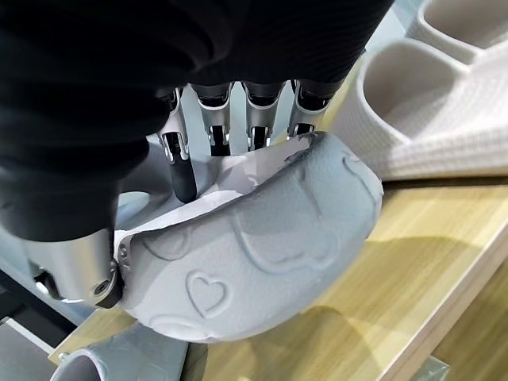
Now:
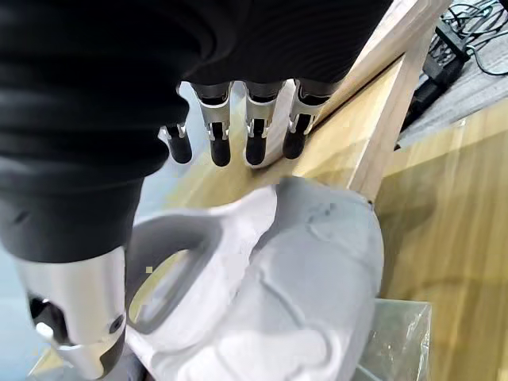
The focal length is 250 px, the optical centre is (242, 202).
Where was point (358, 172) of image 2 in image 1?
[435, 318]
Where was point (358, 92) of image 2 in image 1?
[468, 178]
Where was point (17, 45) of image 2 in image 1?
on the gripper
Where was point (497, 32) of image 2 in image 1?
out of view
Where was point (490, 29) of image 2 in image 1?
out of view
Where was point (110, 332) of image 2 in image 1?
on the gripper
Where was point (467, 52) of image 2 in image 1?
out of view
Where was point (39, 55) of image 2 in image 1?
on the gripper
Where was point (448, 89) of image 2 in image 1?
out of view
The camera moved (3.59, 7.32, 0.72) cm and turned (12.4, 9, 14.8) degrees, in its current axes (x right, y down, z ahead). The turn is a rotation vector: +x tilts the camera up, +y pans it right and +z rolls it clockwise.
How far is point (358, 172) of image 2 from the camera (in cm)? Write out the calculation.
In image 1: (435, 318)
Lens distortion: small
With the camera's turn undone = (435, 318) rotated by (-12.4, -9, -14.8) degrees = (423, 322)
Shift in y = 322 - 172 = 150 px
Pixels from centre = 322 - 202 = 120 px
Depth = (focal length * move down - pixels from centre * move ahead) / shift = (250 * 7.32 - 120 * 0.72) / 150 = (1830 - 86.4) / 150 = 1743.6 / 150 = 11.6 cm
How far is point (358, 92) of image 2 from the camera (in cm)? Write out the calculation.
In image 1: (468, 178)
Lens distortion: small
With the camera's turn undone = (468, 178) rotated by (-12.4, -9, -14.8) degrees = (397, 186)
Shift in y = 186 - 92 = 94 px
Pixels from centre = 186 - 202 = -16 px
Depth = (focal length * move down - pixels from centre * move ahead) / shift = (250 * 7.32 - (-16) * 0.72) / 94 = (1830 - (-11.52)) / 94 = 1841.52 / 94 = 19.6 cm
